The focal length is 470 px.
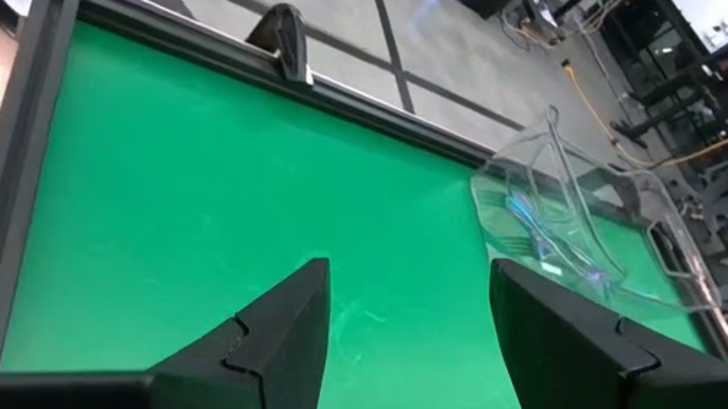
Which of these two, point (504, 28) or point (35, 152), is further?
point (504, 28)

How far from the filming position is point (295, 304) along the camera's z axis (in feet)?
0.262

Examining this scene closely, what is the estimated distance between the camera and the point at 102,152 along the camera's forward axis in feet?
0.813

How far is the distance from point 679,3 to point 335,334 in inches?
233.85

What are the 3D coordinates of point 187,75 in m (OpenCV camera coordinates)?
(-0.117, -0.086, 0.310)

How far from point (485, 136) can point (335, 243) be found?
2.265 m

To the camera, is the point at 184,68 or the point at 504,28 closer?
the point at 184,68

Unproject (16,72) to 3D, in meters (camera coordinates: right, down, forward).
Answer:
(-0.164, -0.062, 0.220)

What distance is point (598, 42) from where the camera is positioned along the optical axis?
5259 millimetres

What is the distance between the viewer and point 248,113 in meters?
0.329

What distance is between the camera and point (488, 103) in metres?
2.684

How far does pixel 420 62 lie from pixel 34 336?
2381 millimetres

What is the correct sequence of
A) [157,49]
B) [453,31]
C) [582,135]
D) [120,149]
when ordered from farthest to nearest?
[582,135], [453,31], [157,49], [120,149]

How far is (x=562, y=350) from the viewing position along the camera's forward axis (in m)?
0.074

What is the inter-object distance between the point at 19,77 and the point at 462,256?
1.085 ft

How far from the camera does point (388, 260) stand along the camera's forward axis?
0.349 metres

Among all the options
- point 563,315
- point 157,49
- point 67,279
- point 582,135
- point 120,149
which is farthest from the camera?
point 582,135

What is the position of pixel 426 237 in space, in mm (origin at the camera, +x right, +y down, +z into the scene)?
(52, 28, 391)

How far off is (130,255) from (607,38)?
6119mm

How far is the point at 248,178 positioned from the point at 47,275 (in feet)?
0.415

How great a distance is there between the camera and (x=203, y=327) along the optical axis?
23.7 cm

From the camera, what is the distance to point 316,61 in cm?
184.4
